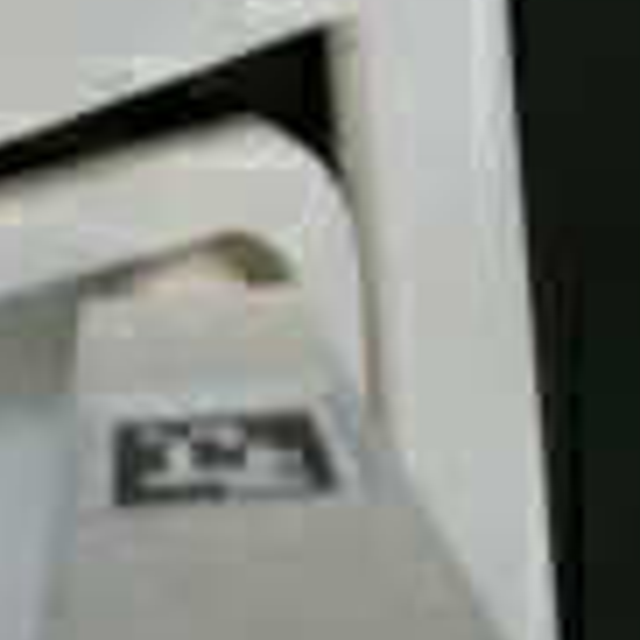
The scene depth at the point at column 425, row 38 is 157mm.
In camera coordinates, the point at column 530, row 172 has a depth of 192mm.
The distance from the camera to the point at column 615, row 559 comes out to 200mm.
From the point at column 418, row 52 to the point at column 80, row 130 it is 54mm.
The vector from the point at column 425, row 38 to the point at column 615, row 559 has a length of 73mm.
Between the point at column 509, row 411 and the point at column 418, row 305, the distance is 16mm.
